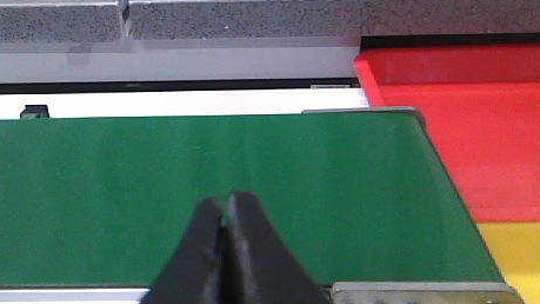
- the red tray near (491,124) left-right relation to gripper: right
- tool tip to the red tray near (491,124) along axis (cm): 35.1
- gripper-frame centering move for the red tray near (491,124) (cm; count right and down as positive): [22.1, 13.3]
